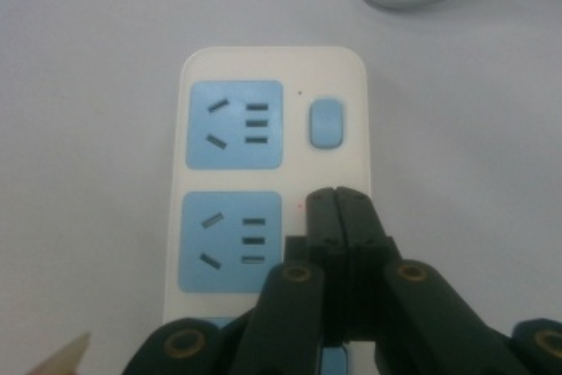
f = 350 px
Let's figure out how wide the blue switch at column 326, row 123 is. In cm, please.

1.2 cm

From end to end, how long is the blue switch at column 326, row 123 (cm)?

1.9 cm

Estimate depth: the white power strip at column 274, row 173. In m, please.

0.123 m

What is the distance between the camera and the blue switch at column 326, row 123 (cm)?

12.6 cm

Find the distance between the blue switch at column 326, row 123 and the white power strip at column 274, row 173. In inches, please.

1.0 in

